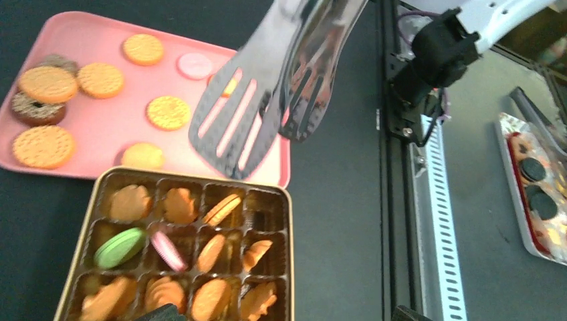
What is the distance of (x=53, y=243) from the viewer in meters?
0.27

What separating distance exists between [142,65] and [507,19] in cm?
46.1

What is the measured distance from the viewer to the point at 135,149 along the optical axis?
30.7 centimetres

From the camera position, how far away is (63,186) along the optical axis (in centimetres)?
28.6

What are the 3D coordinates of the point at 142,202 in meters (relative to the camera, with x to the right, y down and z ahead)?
(-0.136, 0.038, 0.274)

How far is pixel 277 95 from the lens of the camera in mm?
134

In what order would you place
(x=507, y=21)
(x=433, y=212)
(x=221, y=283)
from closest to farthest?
(x=221, y=283) → (x=507, y=21) → (x=433, y=212)

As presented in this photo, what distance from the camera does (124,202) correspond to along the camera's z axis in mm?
274

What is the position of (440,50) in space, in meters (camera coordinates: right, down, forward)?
(0.217, -0.157, 0.404)

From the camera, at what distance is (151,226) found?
0.833ft

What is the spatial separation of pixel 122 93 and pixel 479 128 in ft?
2.04

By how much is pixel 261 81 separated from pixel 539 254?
0.55 metres

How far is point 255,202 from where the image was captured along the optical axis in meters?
0.32

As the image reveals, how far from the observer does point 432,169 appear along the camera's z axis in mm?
477

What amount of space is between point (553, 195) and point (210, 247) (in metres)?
0.58

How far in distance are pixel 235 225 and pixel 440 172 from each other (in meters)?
0.36

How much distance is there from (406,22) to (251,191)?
22.58 inches

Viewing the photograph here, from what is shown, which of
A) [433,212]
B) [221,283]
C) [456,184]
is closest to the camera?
[221,283]

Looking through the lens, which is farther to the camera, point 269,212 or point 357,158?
point 357,158

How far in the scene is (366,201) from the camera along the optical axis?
40.6 centimetres

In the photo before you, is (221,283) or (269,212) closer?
(221,283)

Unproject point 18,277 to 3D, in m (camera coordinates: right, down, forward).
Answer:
(-0.229, 0.098, 0.246)

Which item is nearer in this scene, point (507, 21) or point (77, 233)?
point (77, 233)
